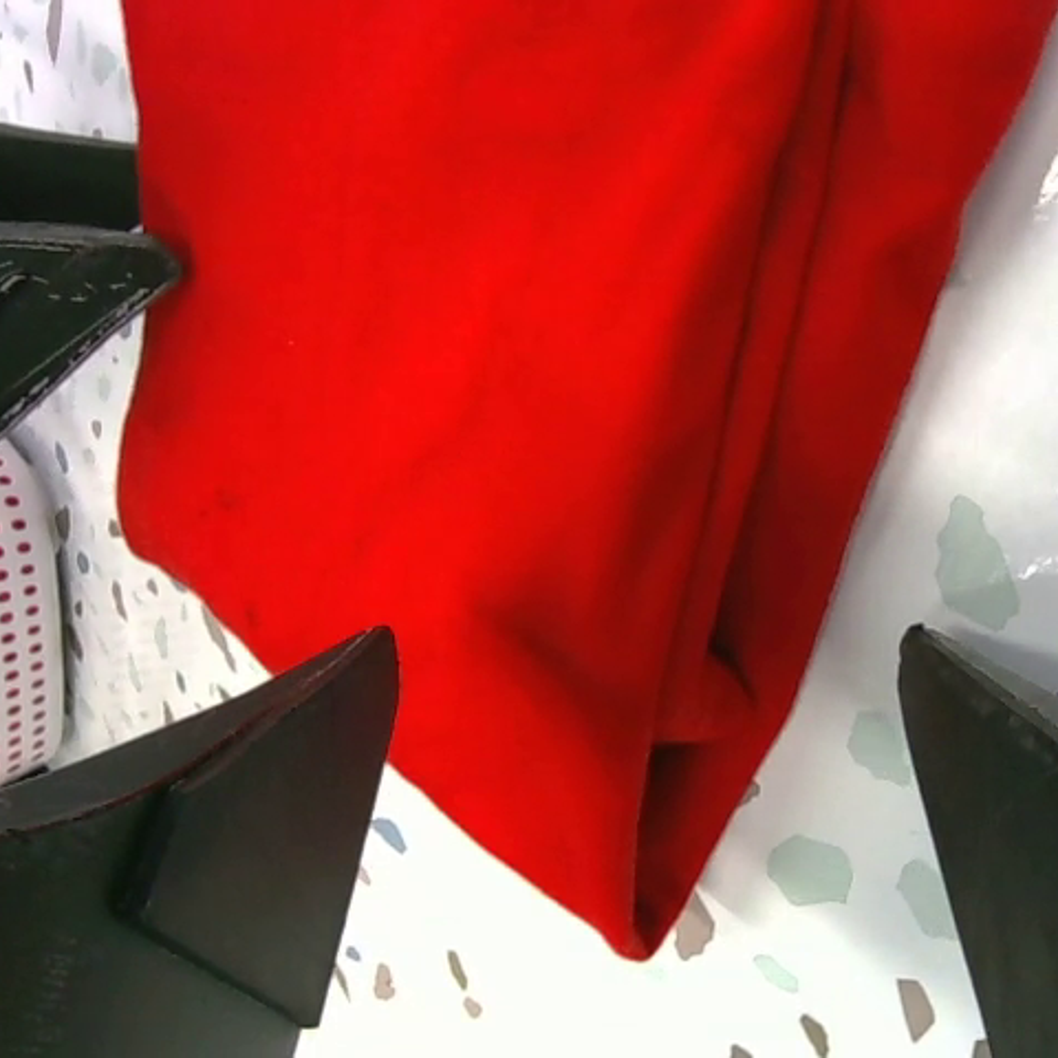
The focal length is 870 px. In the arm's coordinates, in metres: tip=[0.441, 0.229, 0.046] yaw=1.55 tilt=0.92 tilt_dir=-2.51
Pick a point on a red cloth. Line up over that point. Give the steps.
Red cloth: at (532, 353)
Spot straight below the gripper: (646, 646)
Gap right in the image ≈ -0.025 m
Gap up in the image ≈ 0.049 m
Image right, in the arm's axes = (cos(yaw), sin(yaw)) = (cos(1.55), sin(1.55)) = (0.021, 1.000)
Image up, in the arm's axes = (-sin(yaw), cos(yaw)) = (-1.000, 0.021)
Move = gap right × image right + gap up × image up = -0.025 × (0.021, 1.000) + 0.049 × (-1.000, 0.021) = (-0.050, -0.024) m
Target = tip + move = (0.441, 0.229) + (-0.050, -0.024) = (0.391, 0.205) m
Length of the move = √((-0.050)² + (-0.024)²) = 0.055 m
Already lined up (within 0.02 m)? 0.055 ≥ 0.02, so no
